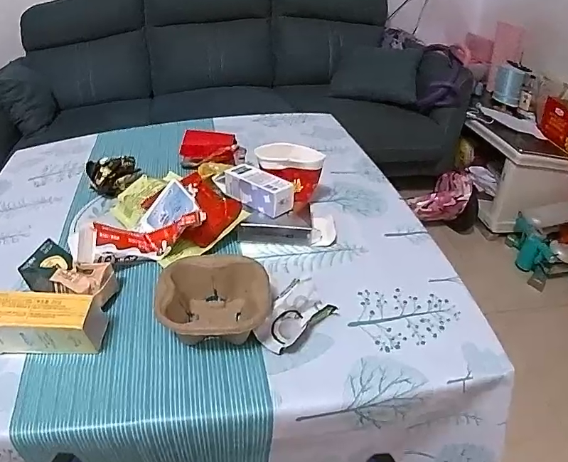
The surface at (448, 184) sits 67.0 in from the camera.
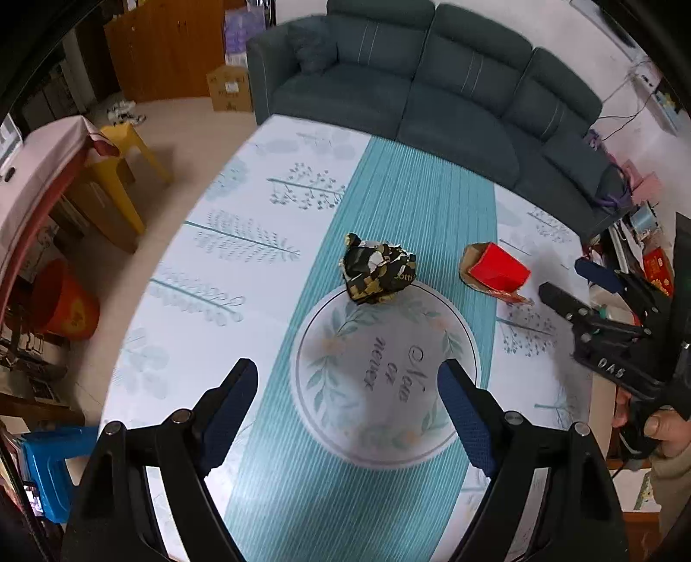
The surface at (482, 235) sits 12.9 in from the camera.
